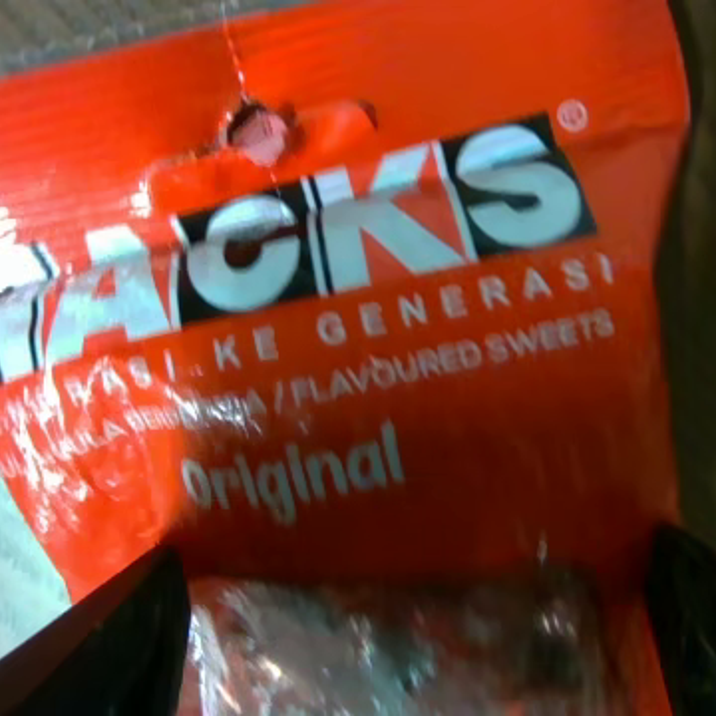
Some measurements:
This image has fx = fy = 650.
For alignment with the red snack packet at (293, 347), what lateral step should the arm take?
-> left 1.3 centimeters
In its own camera frame, must the tool tip rise or drop to point straight at the red snack packet at (293, 347)?
1. down
2. up
-> 2
